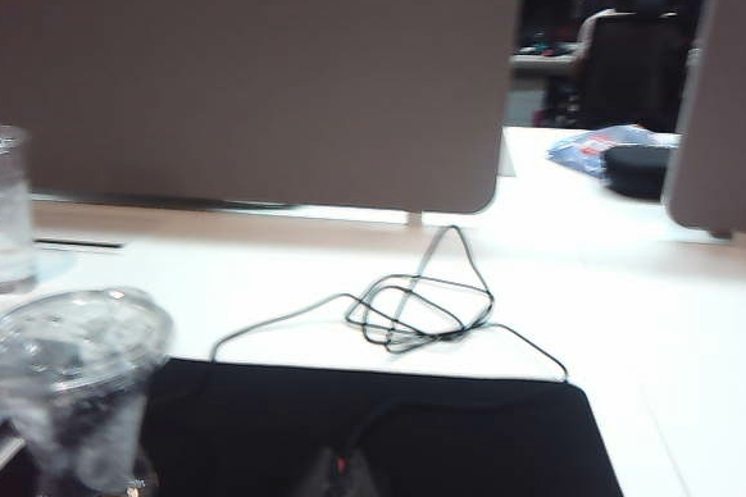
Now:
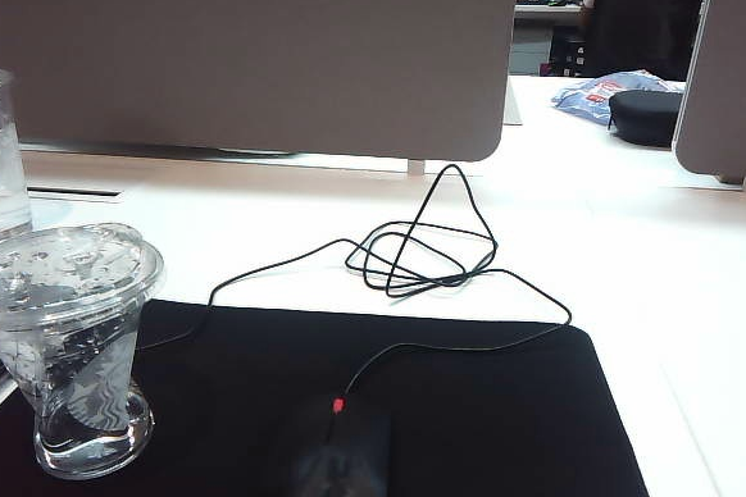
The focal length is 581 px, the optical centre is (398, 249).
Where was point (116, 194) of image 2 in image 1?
[121, 245]
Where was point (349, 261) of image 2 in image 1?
[350, 316]
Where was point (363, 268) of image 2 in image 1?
[363, 323]
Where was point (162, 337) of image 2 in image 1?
[163, 394]
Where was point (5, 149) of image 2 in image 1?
[16, 205]
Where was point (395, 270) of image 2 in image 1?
[394, 325]
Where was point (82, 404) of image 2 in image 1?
[89, 467]
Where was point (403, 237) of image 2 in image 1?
[402, 291]
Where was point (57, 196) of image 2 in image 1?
[62, 247]
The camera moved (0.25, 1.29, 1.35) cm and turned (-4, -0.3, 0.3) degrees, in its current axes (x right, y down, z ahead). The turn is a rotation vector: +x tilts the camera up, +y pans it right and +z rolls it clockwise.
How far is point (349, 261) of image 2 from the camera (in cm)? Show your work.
In image 1: (350, 316)
Lens distortion: small
Without the rotation = (350, 316) rotated by (4, 0.3, -0.3) degrees = (354, 275)
Disparity in y = 275 - 261 = 14 px
Pixels from centre = 275 - 249 = 26 px
Depth = (focal length * move down - pixels from centre * move ahead) / disparity = (581 * 1.29 - 26 * 1.35) / 14 = (749.49 - 35.1) / 14 = 714.39 / 14 = 51.0 cm
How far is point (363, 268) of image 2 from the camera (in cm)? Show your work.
In image 1: (363, 323)
Lens distortion: small
Without the rotation = (363, 323) rotated by (4, 0.3, -0.3) degrees = (367, 282)
Disparity in y = 282 - 268 = 14 px
Pixels from centre = 282 - 249 = 33 px
Depth = (focal length * move down - pixels from centre * move ahead) / disparity = (581 * 1.29 - 33 * 1.35) / 14 = (749.49 - 44.55) / 14 = 704.94 / 14 = 50.4 cm
